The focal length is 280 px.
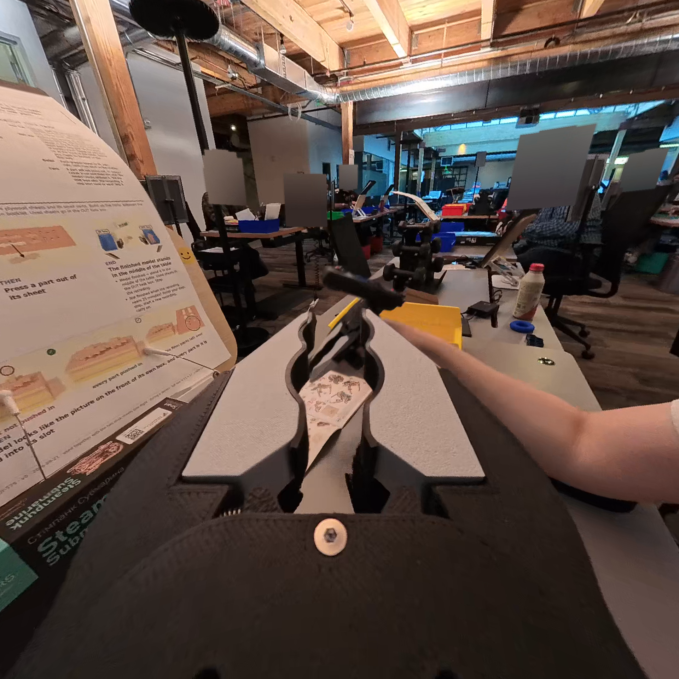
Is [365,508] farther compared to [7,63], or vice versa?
[7,63]

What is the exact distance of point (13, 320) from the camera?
0.261 metres

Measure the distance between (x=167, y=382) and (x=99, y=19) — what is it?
319.8cm

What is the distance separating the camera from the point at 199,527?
5.2 cm

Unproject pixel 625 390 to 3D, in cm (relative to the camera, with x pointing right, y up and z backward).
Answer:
(173.3, -31.1, -172.4)

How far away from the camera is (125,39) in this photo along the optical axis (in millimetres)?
2742

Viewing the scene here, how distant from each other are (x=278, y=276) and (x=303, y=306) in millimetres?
1474

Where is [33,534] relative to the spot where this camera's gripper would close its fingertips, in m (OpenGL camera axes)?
(-0.207, -0.147, -0.041)

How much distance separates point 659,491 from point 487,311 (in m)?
0.737

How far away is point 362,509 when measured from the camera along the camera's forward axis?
1.217 ft

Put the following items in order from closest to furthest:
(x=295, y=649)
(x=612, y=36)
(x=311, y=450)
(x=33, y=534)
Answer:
(x=295, y=649), (x=33, y=534), (x=311, y=450), (x=612, y=36)

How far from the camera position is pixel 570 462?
382 mm

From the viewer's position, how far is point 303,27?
412.3cm

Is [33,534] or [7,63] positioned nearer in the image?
[33,534]

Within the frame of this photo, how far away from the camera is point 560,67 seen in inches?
163.21

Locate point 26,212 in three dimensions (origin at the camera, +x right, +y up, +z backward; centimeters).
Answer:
(-30.9, 12.5, -28.1)

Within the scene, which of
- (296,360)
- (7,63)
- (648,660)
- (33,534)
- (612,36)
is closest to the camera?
(296,360)

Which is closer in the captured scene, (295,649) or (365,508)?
(295,649)

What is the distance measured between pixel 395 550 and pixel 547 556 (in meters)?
0.028

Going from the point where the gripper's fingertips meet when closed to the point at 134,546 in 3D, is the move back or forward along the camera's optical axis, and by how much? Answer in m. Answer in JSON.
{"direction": "back", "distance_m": 0.100}

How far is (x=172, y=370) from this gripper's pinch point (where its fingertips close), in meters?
0.315

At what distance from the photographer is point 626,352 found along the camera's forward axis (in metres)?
2.105

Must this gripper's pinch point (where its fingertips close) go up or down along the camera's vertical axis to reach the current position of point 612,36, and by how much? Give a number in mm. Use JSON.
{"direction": "up", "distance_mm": 3999}

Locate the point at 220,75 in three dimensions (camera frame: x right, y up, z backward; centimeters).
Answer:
(-208.3, 460.2, -497.2)

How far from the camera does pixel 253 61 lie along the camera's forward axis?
373.0 centimetres

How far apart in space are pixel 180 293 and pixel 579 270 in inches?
89.53

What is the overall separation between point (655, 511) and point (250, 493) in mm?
554
